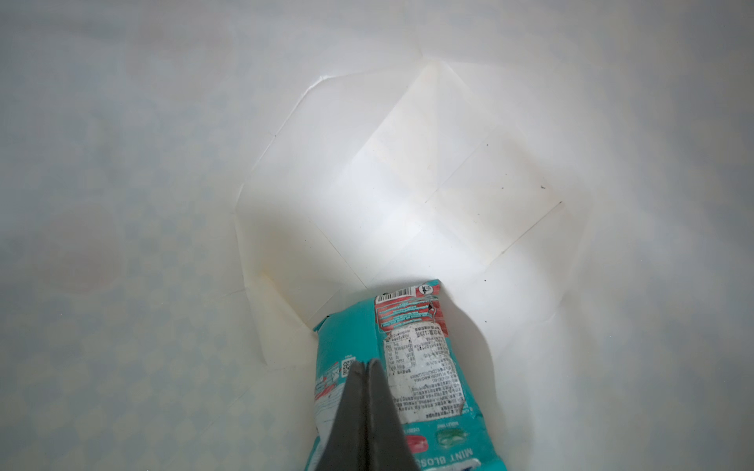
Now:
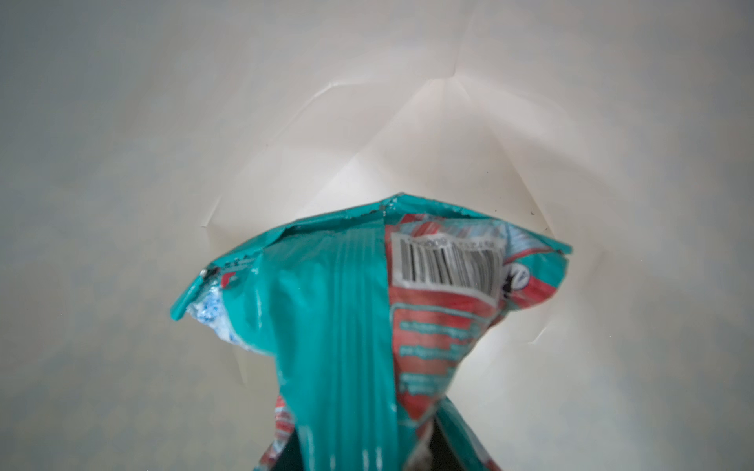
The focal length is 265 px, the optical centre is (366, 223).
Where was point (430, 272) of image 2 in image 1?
moved
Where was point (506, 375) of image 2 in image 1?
[532, 377]
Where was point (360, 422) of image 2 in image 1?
moved
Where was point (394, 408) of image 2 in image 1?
moved
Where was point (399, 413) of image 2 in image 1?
moved
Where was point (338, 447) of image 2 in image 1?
moved
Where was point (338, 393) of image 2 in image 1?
moved
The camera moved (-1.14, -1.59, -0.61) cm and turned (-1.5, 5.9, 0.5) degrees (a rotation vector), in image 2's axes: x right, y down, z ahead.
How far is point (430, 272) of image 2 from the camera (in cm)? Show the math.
Match in image 1: it moved, so can't triangulate
Depth ≈ 6.7 cm
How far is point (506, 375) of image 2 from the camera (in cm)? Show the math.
Match in image 1: (532, 377)
Lens distortion: small, but non-square pixels can throw off triangulation
Depth ≈ 21.6 cm
